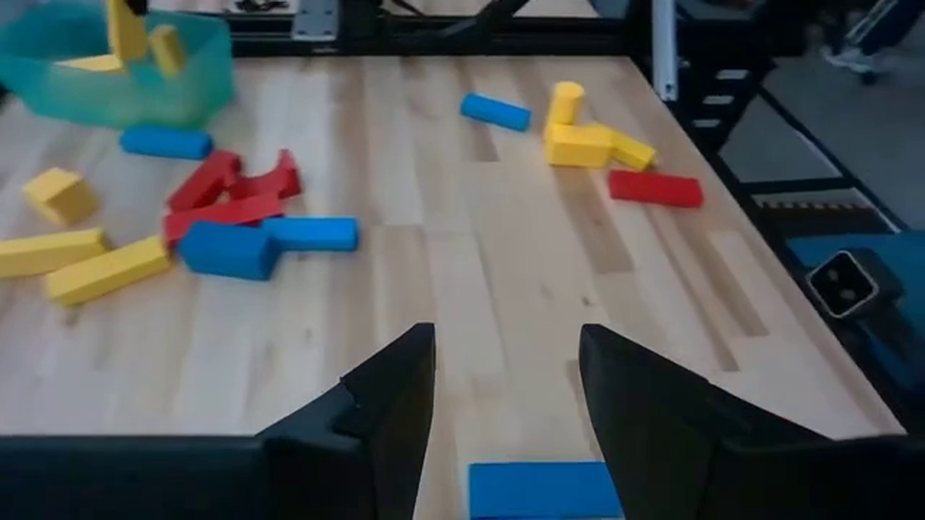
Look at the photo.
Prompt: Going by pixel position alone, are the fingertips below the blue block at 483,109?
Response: Yes.

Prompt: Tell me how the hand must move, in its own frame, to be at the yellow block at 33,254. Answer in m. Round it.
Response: Left: 0.32 m / down: 0.05 m / forward: 0.22 m.

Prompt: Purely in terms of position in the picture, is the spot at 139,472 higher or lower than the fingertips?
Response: Lower.

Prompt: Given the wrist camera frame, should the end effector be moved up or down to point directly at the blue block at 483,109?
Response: Up.

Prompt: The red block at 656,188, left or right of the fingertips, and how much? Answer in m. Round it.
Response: Right: 0.17 m.

